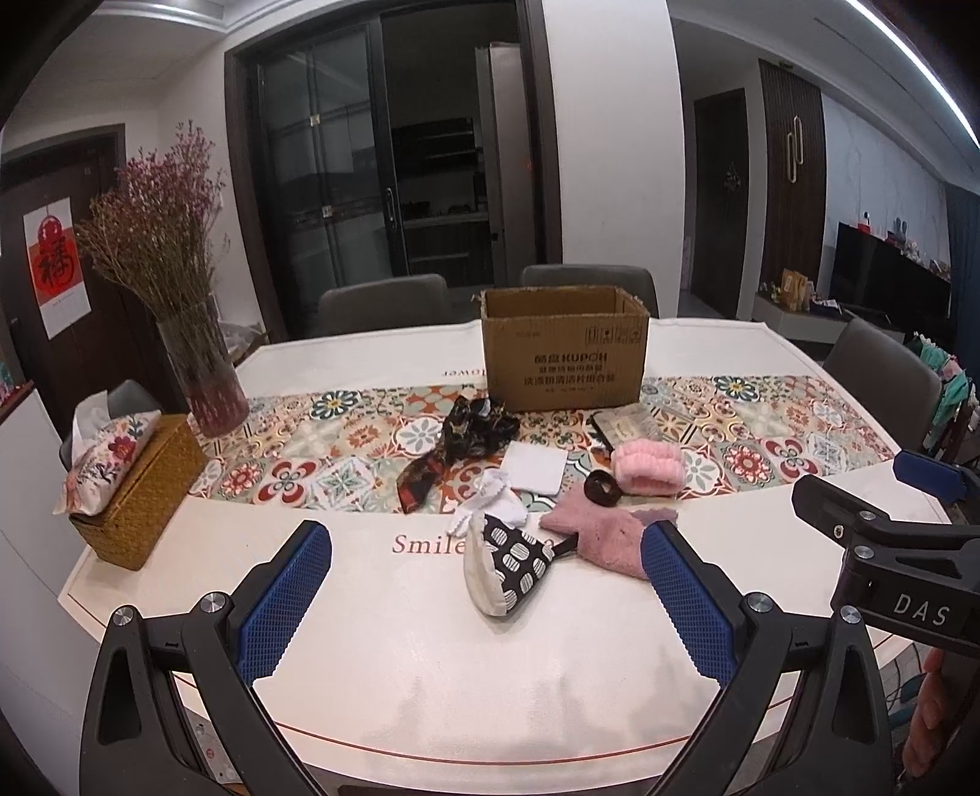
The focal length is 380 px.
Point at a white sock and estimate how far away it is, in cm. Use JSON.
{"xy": [499, 499], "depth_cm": 41.4}
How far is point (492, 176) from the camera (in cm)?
157.3
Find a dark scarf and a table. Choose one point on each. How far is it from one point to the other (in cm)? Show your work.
Dark scarf: at (465, 438), depth ≈ 46.9 cm
Table: at (379, 686), depth ≈ 25.3 cm
Offset in the image plane ≈ 21.4 cm
Depth offset = 46.9 − 25.3 = 21.6 cm
Straight-line distance = √(offset in the image plane² + depth offset²) = √(21.4² + 21.6²) = 30.4 cm
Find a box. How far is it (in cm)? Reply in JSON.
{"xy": [563, 346], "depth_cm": 49.8}
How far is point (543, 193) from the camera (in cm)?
141.5
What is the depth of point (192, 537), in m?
0.384
